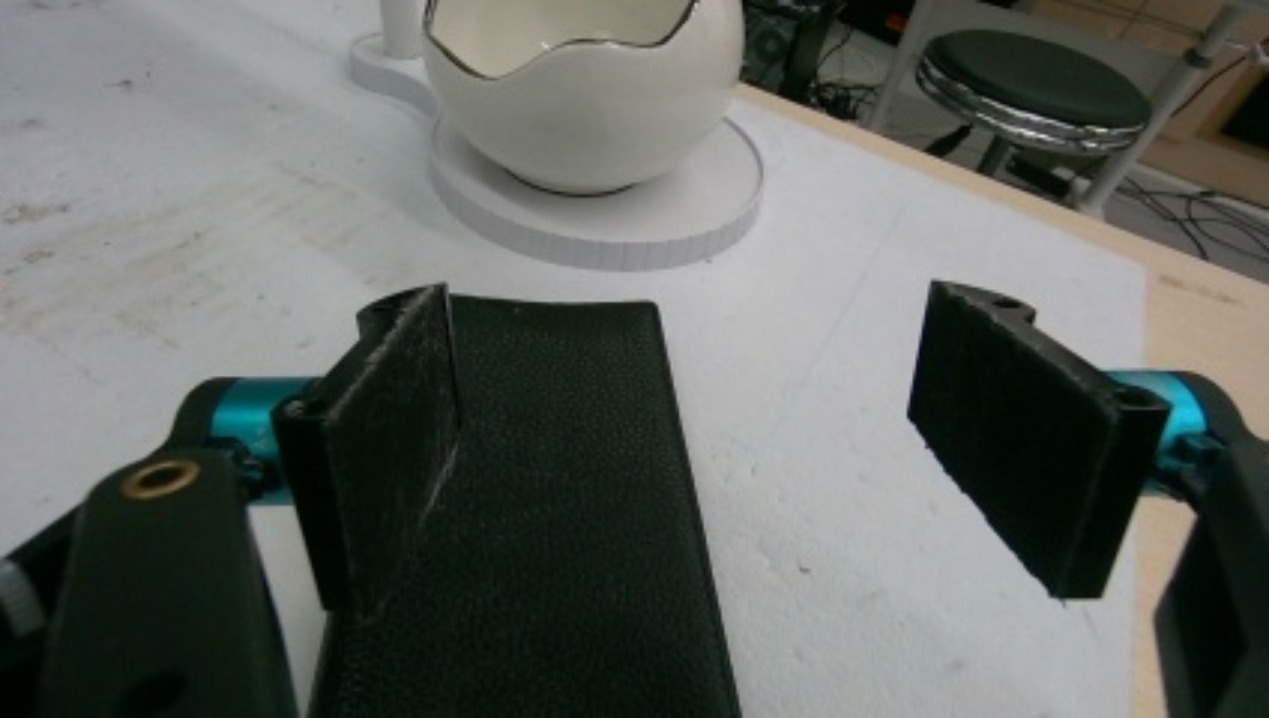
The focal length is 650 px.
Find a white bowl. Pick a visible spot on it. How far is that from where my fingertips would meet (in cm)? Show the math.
Where the fingertips would meet: at (685, 396), depth ~ 11.2 cm
White bowl: at (585, 85), depth ~ 22.6 cm
Forward = object depth - fingertip depth = 22.6 - 11.2 = 11.4 cm
Right of the fingertips ~ -2.6 cm
Down from the fingertips ~ -10.2 cm
Total distance = sqrt(forward**2 + right**2 + down**2) = sqrt(11.4**2 + (-2.6)**2 + (-10.2)**2) = 15.5 cm
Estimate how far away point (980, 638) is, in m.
0.185
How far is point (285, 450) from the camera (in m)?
0.071
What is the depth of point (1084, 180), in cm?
177.6
